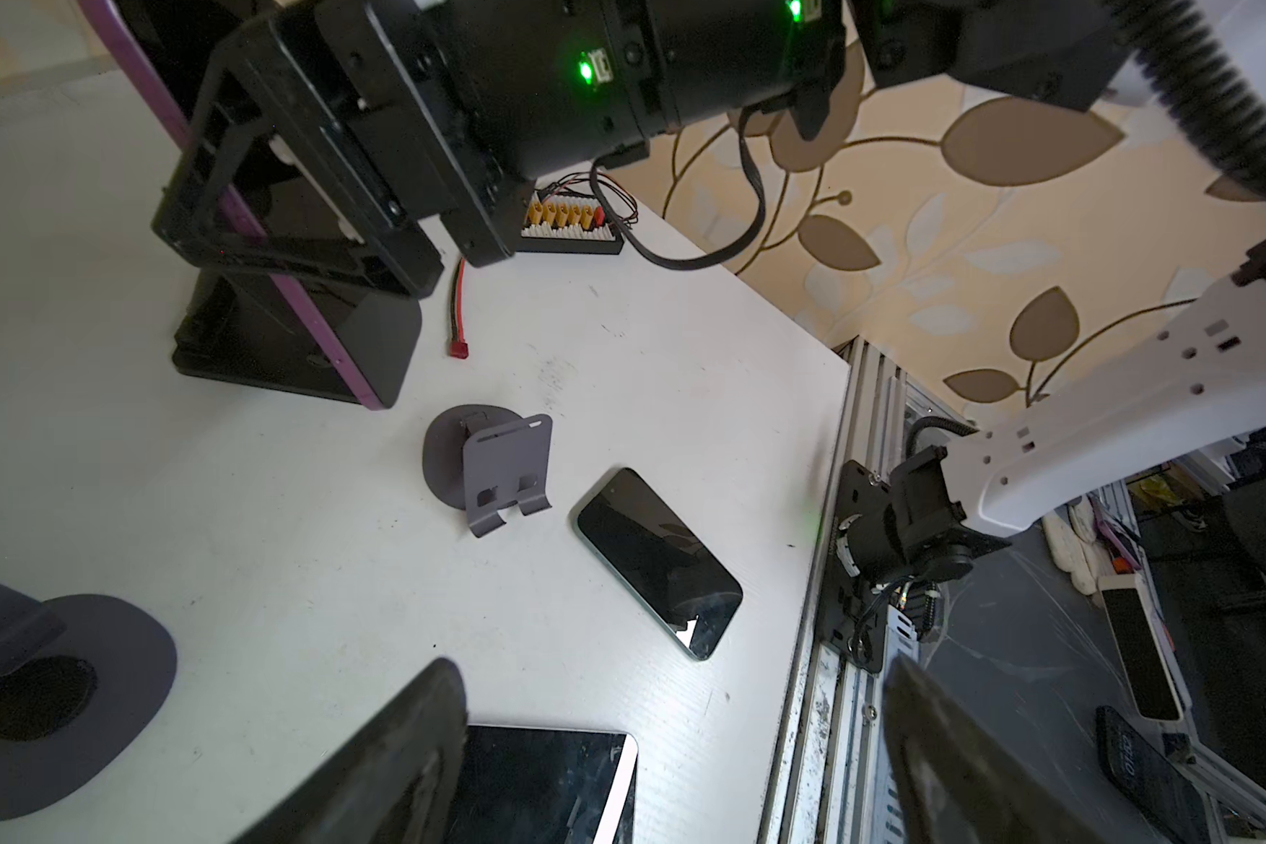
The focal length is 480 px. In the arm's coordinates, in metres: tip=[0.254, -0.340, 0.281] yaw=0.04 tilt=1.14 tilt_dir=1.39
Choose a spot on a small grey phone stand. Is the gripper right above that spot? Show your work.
Small grey phone stand: at (483, 448)
Spot straight below the gripper: (486, 754)
Gap right in the picture ≈ -0.042 m
Gap up in the picture ≈ 0.144 m
Picture right, in the arm's axes = (cos(yaw), sin(yaw)) = (cos(0.04), sin(0.04)) = (0.999, 0.040)
Picture up, in the arm's axes = (-sin(yaw), cos(yaw)) = (-0.040, 0.999)
Move = gap right · picture right + gap up · picture up = -0.042 · (0.999, 0.040) + 0.144 · (-0.040, 0.999) = (-0.048, 0.142) m
Goal = tip + move = (0.254, -0.340) + (-0.048, 0.142) = (0.206, -0.198) m
Distance to move = √((-0.048)² + 0.142²) = 0.150 m
Lined up (within 0.02 m)? 0.150 ≥ 0.02, so no
